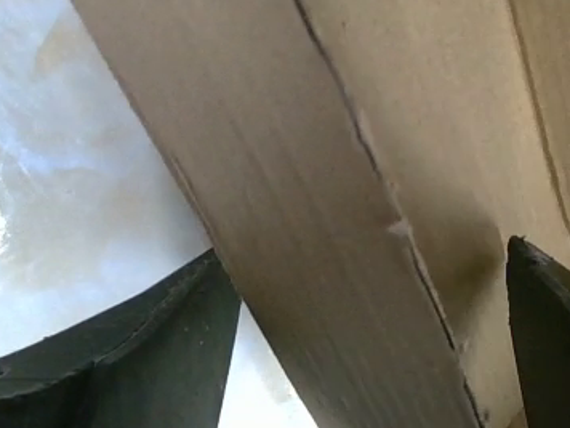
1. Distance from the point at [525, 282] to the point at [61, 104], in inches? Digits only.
4
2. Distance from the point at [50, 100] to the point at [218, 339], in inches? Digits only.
2
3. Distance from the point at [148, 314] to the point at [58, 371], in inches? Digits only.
1
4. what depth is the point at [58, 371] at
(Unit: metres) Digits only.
0.08
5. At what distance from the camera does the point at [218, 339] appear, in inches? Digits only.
5
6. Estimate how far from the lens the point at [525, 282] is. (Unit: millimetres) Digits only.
123
